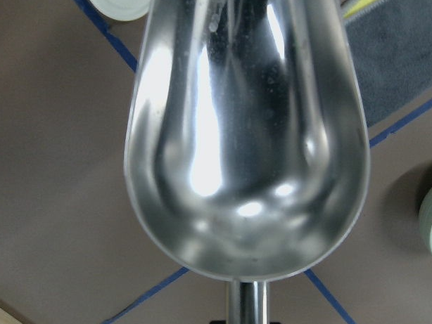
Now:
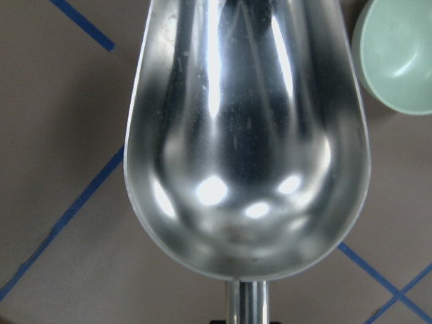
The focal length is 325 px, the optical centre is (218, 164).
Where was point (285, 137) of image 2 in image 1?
moved
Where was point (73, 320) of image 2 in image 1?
out of view
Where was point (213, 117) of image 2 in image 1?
moved
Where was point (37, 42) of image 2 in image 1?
hidden
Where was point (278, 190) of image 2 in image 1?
moved
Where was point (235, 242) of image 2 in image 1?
moved
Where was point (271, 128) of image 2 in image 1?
moved
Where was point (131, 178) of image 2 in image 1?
moved
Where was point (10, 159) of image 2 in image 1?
[120, 244]
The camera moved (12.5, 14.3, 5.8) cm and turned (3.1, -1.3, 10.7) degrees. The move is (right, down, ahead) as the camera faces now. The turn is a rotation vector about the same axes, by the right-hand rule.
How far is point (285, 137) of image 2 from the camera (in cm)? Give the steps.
In image 1: it moved, so can't triangulate
Depth by eye ≈ 15.8 cm
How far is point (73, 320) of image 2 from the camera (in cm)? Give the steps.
In image 1: out of view, so can't triangulate
Depth by eye ≈ 39.8 cm
